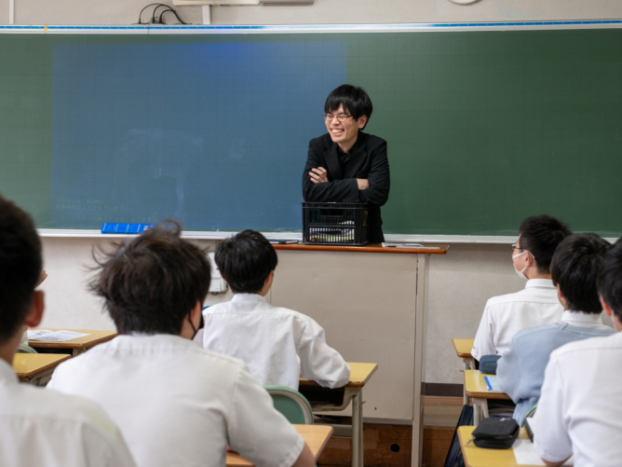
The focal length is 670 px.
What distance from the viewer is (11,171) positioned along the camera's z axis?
462cm

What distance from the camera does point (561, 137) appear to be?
4157mm

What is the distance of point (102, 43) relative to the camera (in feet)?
14.8

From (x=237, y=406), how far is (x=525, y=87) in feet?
11.5

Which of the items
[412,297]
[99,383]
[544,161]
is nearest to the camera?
[99,383]

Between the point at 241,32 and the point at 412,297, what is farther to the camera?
the point at 241,32

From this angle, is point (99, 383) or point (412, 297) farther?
point (412, 297)

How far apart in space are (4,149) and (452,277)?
10.4ft

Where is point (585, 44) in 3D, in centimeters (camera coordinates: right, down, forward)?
(169, -117, 412)

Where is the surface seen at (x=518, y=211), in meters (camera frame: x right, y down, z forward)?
(1.31, -0.14, 4.21)

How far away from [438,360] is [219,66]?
8.08ft

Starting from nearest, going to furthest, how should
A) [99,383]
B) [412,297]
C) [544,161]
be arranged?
[99,383]
[412,297]
[544,161]

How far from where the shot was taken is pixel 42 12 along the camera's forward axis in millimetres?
4688

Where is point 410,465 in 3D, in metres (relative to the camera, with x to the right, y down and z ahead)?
(0.47, 1.11, 3.19)

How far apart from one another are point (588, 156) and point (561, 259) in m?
2.41

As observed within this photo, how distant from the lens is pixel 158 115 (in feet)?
14.8

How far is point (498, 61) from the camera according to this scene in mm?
4208

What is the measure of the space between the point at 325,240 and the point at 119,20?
2414mm

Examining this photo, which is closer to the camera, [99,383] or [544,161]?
[99,383]

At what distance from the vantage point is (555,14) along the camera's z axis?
13.9ft

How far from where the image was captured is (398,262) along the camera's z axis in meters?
3.17

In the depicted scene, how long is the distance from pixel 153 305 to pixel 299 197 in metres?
3.11

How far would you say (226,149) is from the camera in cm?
445
